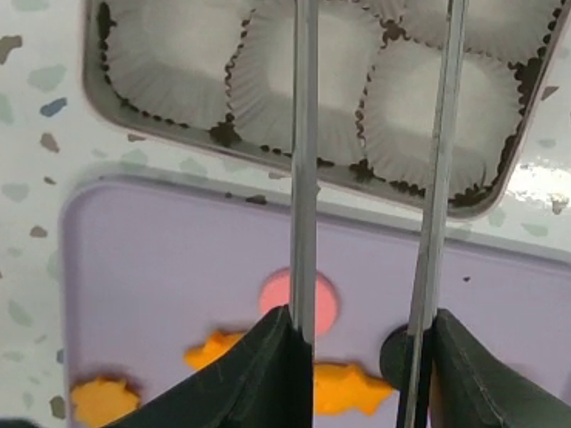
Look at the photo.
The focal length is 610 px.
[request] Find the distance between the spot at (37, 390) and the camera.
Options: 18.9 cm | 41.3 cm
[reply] 41.3 cm
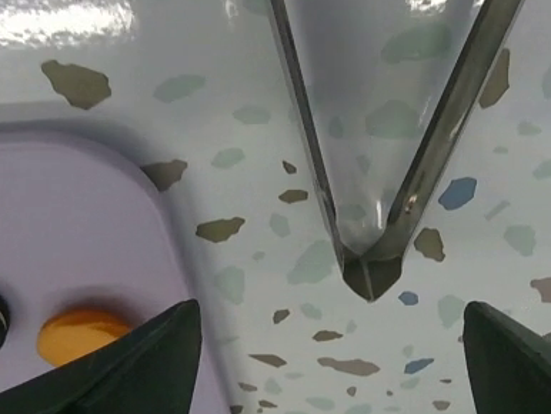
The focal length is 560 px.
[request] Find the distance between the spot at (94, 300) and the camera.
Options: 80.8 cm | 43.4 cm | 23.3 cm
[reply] 23.3 cm
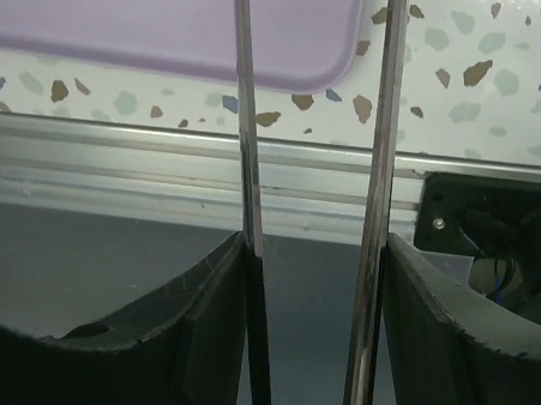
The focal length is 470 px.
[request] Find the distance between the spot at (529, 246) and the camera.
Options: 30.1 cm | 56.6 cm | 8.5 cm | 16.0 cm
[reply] 30.1 cm
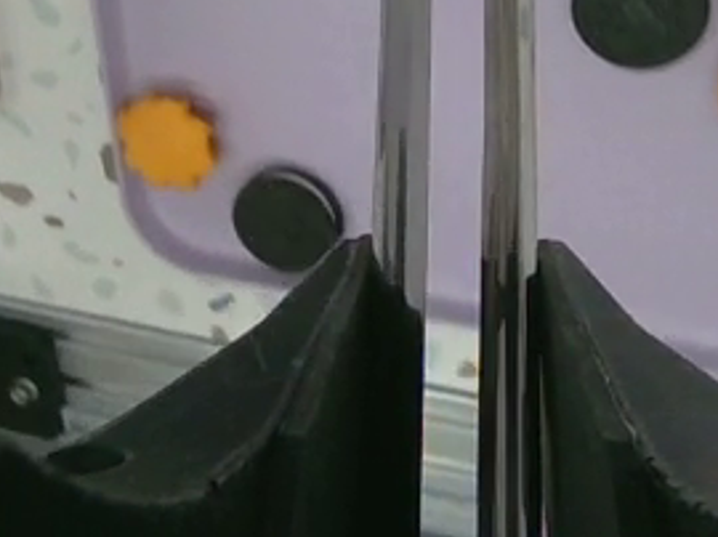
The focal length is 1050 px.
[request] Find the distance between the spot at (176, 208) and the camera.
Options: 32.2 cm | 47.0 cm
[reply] 47.0 cm
